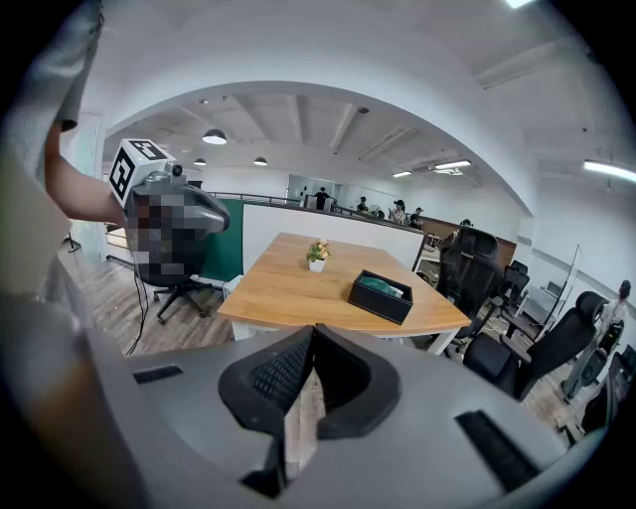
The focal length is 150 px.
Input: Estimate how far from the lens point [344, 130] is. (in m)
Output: 4.00
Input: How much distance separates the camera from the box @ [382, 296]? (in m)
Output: 0.47
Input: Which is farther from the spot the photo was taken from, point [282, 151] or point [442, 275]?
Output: point [282, 151]
